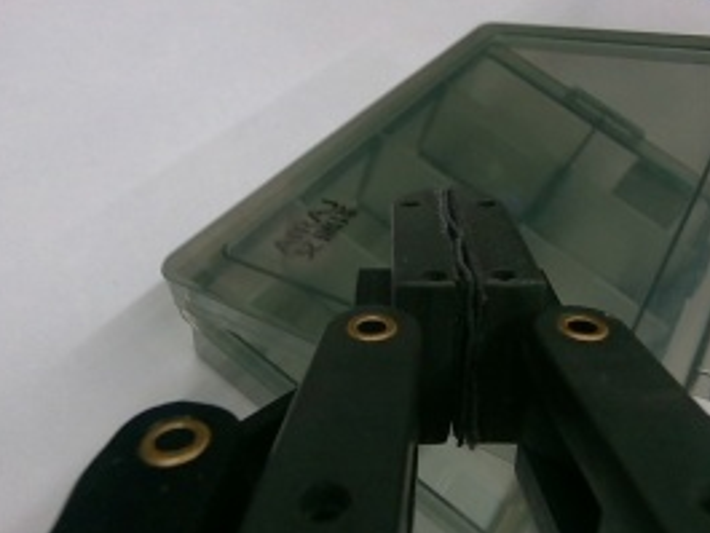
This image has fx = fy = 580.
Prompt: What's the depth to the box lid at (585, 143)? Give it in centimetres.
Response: 25.5 cm

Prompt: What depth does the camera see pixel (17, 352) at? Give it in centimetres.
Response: 19.2 cm

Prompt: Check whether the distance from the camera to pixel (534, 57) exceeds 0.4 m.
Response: no

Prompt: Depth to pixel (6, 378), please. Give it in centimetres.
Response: 18.7 cm

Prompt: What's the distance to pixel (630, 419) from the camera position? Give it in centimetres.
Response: 6.0 cm

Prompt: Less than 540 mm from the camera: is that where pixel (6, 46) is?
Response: yes

